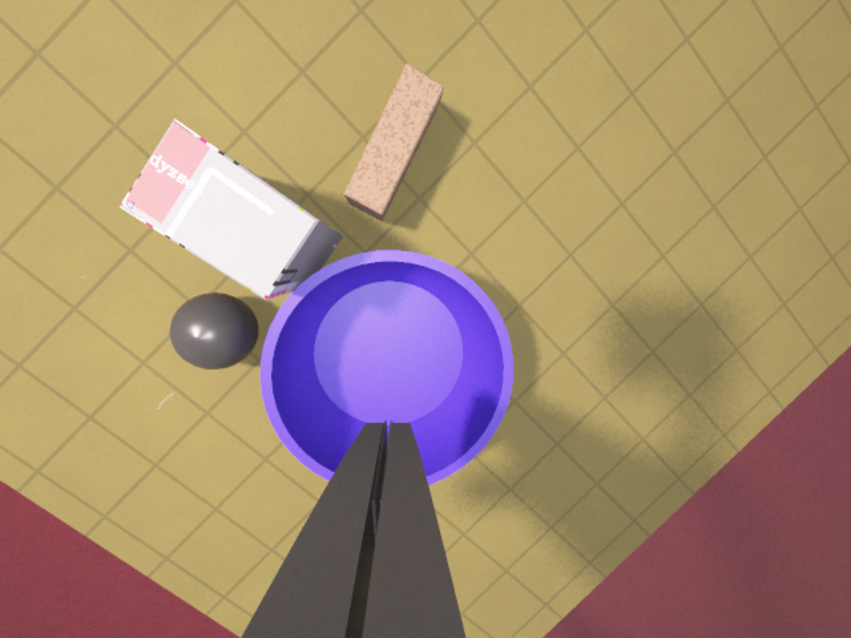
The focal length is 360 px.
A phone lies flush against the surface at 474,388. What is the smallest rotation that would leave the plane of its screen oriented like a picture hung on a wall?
20°
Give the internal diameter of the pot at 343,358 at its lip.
0.097 m
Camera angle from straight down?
11°
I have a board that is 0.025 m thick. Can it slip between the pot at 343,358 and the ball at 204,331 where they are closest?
nope
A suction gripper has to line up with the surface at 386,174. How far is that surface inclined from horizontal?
0°
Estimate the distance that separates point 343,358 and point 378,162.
0.095 m
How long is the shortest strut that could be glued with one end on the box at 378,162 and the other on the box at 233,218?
0.015 m
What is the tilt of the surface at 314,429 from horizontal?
78°
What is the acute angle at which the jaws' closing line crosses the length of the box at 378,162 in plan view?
63°
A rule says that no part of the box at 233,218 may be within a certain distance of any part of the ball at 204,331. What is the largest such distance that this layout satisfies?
0.021 m
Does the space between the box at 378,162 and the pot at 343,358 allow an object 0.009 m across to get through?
yep
